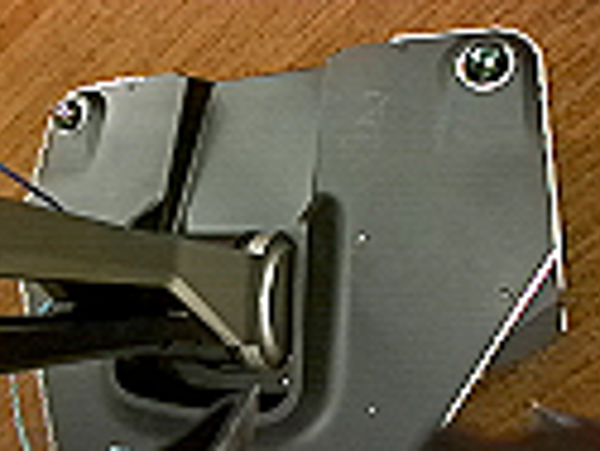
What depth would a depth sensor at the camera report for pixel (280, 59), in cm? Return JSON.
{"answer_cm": 72.0}

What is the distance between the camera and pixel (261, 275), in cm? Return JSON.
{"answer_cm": 37.8}

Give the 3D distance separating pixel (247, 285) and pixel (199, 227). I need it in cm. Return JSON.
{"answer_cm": 18.5}

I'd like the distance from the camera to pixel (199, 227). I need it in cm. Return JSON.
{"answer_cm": 52.6}

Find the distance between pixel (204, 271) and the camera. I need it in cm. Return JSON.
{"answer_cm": 32.7}

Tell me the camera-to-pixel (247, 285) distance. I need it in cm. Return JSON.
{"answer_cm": 36.5}

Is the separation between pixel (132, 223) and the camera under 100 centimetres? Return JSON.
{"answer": true}

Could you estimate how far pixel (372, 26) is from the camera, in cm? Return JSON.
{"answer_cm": 66.5}

